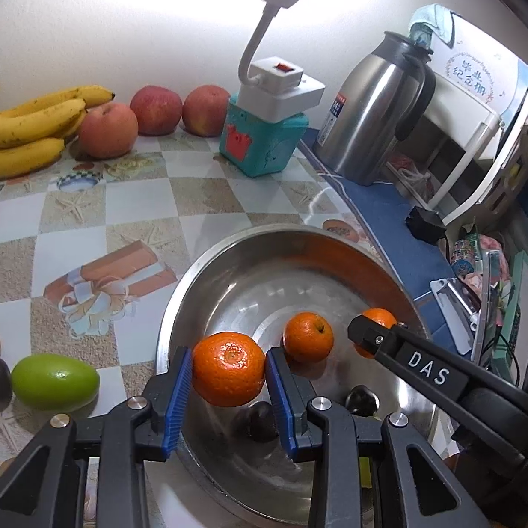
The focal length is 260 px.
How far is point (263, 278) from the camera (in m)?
0.216
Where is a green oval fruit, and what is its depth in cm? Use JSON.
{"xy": [46, 381], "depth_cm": 11.3}
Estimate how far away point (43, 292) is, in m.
0.168
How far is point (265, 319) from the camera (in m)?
0.202
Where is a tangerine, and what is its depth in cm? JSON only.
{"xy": [226, 360], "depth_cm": 11.6}
